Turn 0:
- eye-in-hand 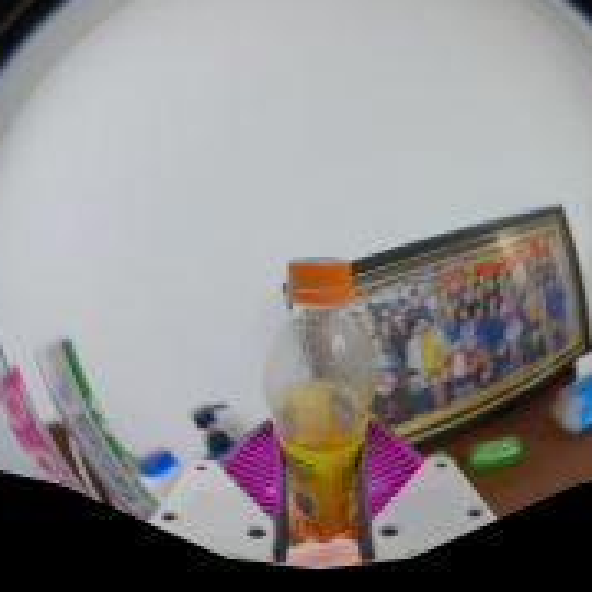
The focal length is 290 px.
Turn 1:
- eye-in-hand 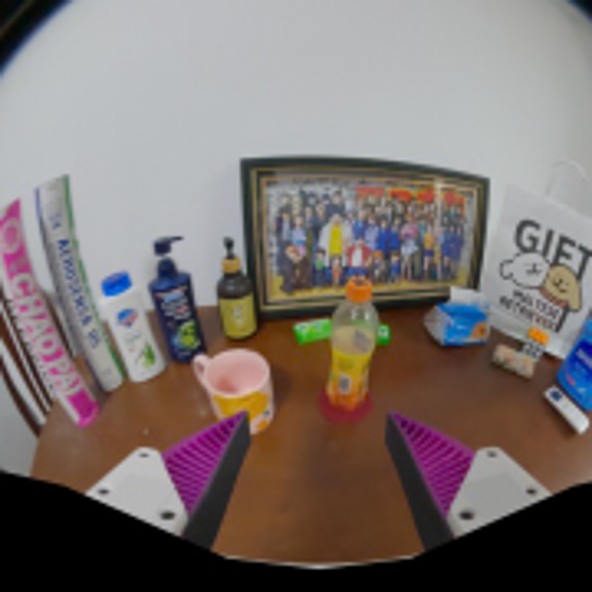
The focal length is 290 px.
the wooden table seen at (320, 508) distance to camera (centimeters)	28.6
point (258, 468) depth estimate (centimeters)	34.2
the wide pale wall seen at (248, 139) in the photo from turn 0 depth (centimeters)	49.7
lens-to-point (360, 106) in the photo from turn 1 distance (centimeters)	54.1
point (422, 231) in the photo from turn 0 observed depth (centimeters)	48.7
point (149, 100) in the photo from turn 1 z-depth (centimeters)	46.0
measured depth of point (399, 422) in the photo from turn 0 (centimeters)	44.0
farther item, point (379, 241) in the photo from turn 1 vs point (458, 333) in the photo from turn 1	point (379, 241) in the photo from turn 1
